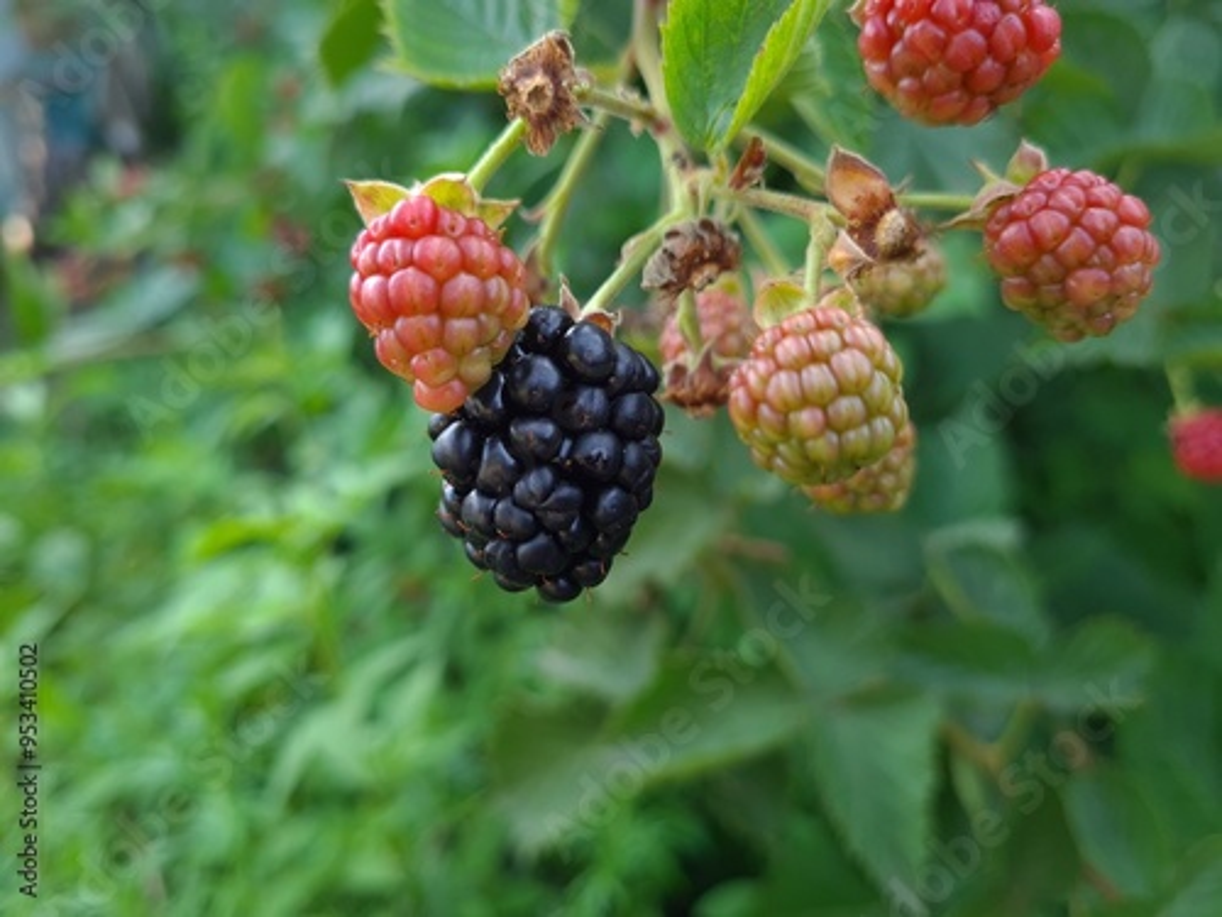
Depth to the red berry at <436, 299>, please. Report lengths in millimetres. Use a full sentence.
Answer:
The red berry at <436, 299> lies at roughly 158 mm from the camera.
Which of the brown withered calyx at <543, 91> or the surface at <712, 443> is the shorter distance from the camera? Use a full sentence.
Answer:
In this photo, of the brown withered calyx at <543, 91> and the surface at <712, 443>, the one closer to the camera is the brown withered calyx at <543, 91>.
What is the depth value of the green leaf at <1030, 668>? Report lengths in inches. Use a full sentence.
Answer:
The green leaf at <1030, 668> has a depth from the camera of 10.1 in.
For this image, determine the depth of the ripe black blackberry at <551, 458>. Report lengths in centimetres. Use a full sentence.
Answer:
The depth of the ripe black blackberry at <551, 458> is 16.3 cm.
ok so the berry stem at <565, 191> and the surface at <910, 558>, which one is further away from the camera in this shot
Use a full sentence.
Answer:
Of the berry stem at <565, 191> and the surface at <910, 558>, the one with the larger depth is the surface at <910, 558>.
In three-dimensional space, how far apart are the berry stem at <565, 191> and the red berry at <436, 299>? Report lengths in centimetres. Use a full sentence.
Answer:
Measured in 3D, the distance from the berry stem at <565, 191> to the red berry at <436, 299> is 3.3 cm.
